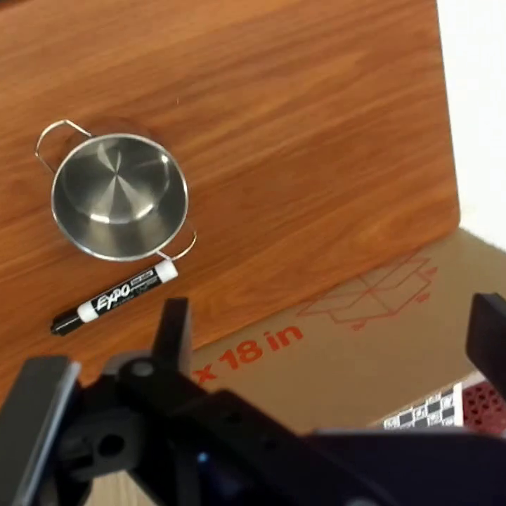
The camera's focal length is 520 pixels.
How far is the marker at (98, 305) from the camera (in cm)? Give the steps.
Actual span ≈ 11.9 cm
Edges: (51, 330), (174, 266)
Apparent span = sqrt((174 - 51)^2 + (330 - 266)^2) = 139 px
Depth = focal length * actual span / apparent span = 520 * 11.9 / 139 = 44.5 cm
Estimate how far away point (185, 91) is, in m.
0.40
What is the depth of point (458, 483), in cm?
8.4
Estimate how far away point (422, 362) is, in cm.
41.9
